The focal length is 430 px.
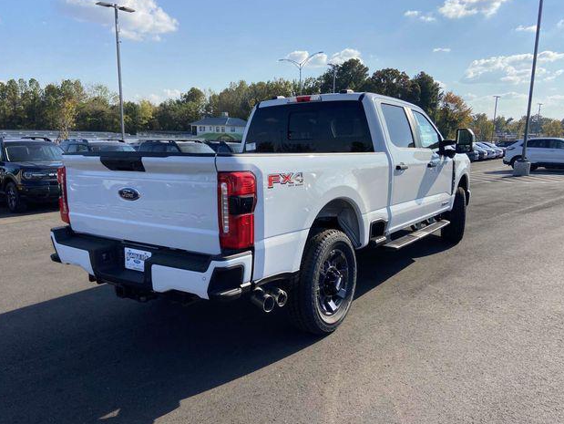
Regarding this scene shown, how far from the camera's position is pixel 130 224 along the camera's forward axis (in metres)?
3.51

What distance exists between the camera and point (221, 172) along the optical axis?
291 cm

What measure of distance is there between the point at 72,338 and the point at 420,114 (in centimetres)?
510

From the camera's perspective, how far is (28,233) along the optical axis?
823 centimetres

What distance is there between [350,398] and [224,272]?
1.23m

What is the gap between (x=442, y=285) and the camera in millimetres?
5251

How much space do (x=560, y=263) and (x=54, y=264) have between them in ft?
23.8

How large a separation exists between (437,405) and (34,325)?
3.67 meters

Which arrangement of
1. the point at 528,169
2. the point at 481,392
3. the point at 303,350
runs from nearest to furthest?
1. the point at 481,392
2. the point at 303,350
3. the point at 528,169

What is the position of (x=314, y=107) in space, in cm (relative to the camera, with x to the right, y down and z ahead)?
(39, -123, 508)

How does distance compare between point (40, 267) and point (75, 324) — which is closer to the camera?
point (75, 324)

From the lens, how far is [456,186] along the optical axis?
274 inches

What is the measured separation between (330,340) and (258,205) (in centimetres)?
155

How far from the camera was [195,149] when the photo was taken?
15.0 m

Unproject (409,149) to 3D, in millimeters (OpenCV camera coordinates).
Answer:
(1555, -755, 5265)

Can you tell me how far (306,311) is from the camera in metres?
3.63

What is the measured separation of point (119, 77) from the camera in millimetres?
25351

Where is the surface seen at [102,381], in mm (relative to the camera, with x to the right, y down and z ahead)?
(-1325, 1251, 3196)

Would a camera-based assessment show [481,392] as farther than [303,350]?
No

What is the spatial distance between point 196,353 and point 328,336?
1.18 metres

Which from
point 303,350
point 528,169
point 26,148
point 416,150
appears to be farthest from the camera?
point 528,169

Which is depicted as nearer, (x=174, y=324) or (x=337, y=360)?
(x=337, y=360)

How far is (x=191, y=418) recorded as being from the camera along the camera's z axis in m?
2.76
